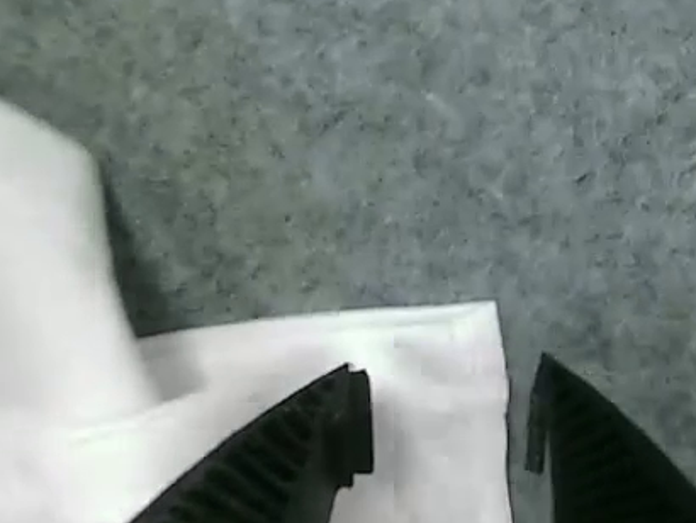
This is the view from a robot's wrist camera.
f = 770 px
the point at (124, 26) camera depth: 0.140 m
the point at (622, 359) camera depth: 0.134 m
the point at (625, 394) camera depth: 0.135 m
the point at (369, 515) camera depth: 0.142 m
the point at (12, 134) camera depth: 0.140 m
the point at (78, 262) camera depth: 0.135 m
